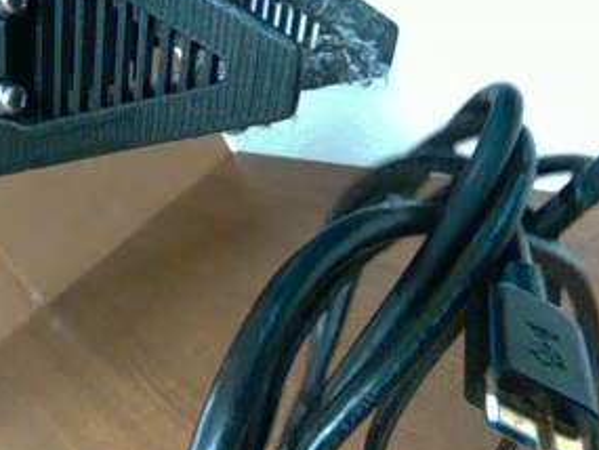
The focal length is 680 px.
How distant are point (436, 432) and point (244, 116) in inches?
18.04

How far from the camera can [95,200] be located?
40.84 inches

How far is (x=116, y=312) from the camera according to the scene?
0.91m

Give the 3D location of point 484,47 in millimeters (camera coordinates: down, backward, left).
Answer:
(-166, -691, -171)

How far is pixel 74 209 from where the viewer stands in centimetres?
101.9

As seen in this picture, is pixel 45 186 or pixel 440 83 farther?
pixel 45 186

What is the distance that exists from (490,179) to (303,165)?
0.93 meters

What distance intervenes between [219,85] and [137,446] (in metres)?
0.60

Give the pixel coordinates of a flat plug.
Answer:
[530,379]

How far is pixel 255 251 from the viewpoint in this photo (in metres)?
0.89

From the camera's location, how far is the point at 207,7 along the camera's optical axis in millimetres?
133

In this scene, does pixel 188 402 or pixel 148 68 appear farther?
pixel 188 402

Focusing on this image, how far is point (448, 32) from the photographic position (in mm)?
710

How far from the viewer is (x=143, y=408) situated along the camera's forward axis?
71.1 centimetres

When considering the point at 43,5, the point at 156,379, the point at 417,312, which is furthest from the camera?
the point at 156,379

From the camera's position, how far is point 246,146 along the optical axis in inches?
45.45

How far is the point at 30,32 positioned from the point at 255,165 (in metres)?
0.97

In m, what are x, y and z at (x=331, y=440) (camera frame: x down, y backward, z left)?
(0.032, -0.100, -0.004)
